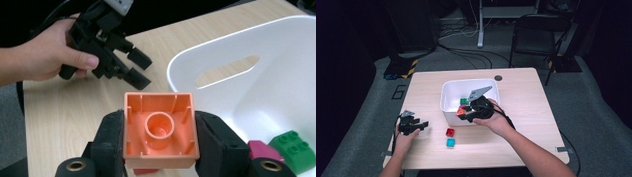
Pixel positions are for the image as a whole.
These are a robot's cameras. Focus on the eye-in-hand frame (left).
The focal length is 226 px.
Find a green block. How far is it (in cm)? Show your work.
Position in the image: (294, 150)
Opposite edges: (280, 135), (310, 169)
Apparent size = √((310 − 280)² + (169 − 135)²) = 45 px
Physical size ≈ 5.2 cm
Depth = focal length × physical size / apparent size = 226 × 5.2 / 45 = 26.1 cm
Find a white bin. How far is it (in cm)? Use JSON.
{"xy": [210, 56], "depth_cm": 22.4}
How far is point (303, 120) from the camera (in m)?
0.278
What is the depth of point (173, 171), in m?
0.293
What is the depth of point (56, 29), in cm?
31.3
